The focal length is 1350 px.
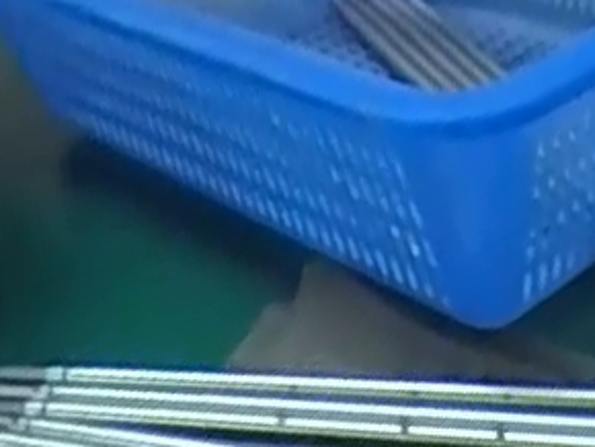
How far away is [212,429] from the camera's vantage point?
42.5 centimetres

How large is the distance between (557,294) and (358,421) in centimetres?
8.8

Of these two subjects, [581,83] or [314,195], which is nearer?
[581,83]

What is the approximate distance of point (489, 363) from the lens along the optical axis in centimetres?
42.0

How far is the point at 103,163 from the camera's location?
59.6 cm

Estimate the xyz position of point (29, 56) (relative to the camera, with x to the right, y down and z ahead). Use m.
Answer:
(-0.110, -0.069, 0.571)

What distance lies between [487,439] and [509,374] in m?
0.026

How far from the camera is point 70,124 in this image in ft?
1.936

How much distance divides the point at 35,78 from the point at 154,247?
0.286 feet

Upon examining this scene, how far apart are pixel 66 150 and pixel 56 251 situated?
0.060 metres

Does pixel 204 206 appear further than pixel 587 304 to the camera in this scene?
Yes

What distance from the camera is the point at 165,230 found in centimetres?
58.4

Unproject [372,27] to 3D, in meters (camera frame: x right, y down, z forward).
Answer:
(0.038, -0.099, 0.677)

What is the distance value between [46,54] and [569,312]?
24.2cm

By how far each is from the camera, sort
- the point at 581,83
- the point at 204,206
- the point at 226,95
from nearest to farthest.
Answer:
the point at 581,83, the point at 226,95, the point at 204,206

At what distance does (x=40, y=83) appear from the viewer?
1.913 ft

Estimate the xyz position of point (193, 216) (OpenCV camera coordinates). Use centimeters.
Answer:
(-4.2, -0.3, 56.1)

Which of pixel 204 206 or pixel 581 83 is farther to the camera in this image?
pixel 204 206

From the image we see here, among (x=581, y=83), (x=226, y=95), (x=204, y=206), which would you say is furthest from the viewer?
(x=204, y=206)

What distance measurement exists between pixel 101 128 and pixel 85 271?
88 millimetres

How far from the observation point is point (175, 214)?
571 mm

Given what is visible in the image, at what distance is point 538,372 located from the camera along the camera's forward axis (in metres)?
0.412

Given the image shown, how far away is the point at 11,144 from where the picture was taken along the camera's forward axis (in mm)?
620
